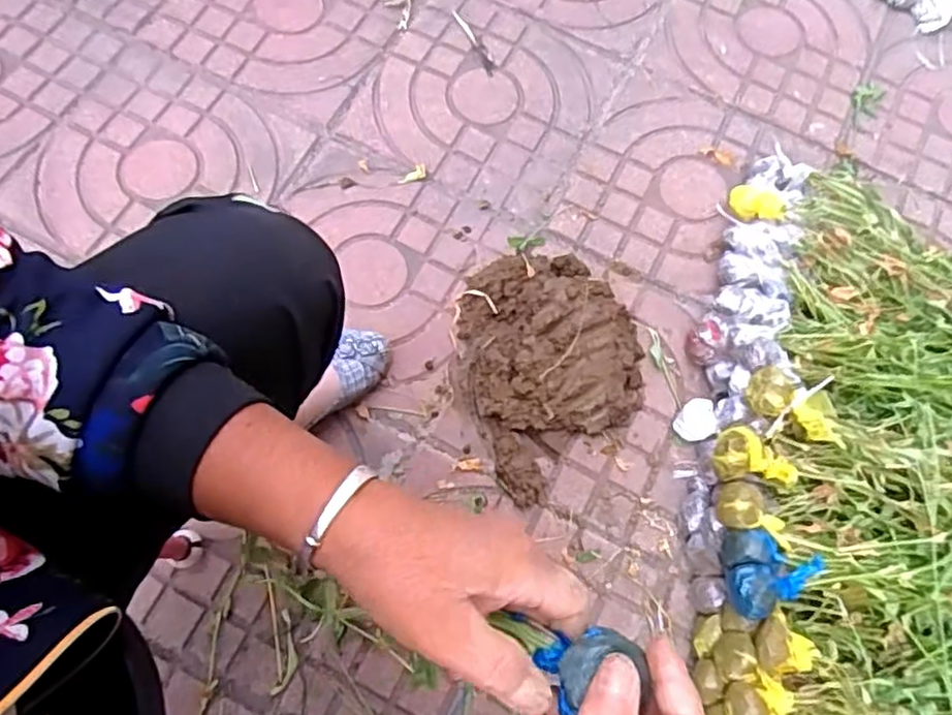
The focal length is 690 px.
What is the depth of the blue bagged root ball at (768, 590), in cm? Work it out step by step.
Edges: (726, 577), (825, 568)
Real span ~ 9.6 cm
Span in the image = sqrt((825 - 726)**2 + (577 - 568)**2) = 99 px
Distance from the camera = focal length * real span / span in the image = 690 * 9.6 / 99 = 66.9 cm
